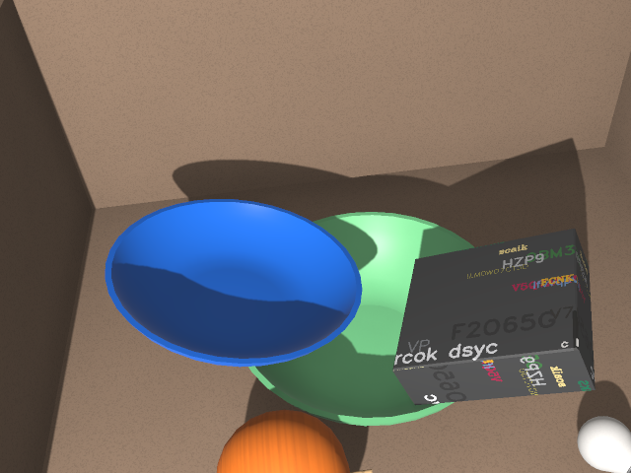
From where the picture was taken, pixel [598, 192] is about 48.9 cm away.
From where the picture was taken, the box at [498, 322] is about 30.5 cm away.
From where the picture was taken, the bowl at [233, 282] is about 37.9 cm away.
